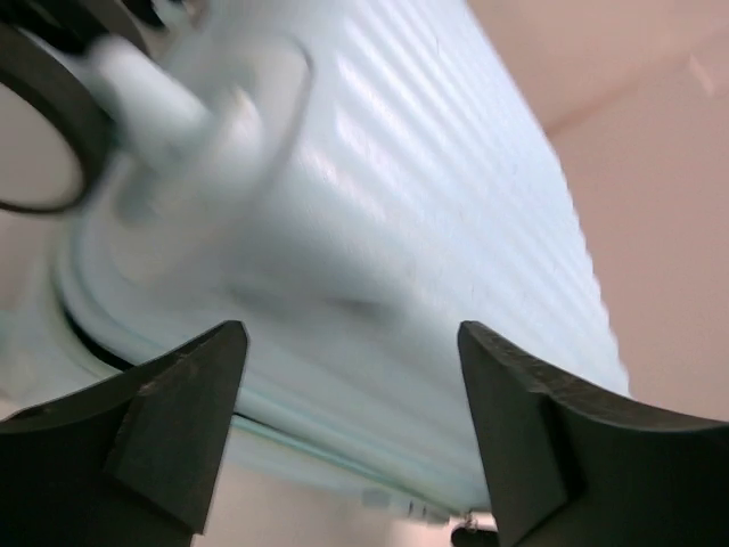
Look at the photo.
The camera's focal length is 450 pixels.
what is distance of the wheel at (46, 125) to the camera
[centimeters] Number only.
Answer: 10.8
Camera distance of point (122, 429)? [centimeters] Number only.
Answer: 7.7
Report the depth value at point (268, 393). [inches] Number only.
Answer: 8.5
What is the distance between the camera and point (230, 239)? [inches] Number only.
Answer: 5.4
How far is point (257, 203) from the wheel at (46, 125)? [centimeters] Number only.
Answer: 5.5
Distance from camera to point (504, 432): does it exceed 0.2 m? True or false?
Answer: false
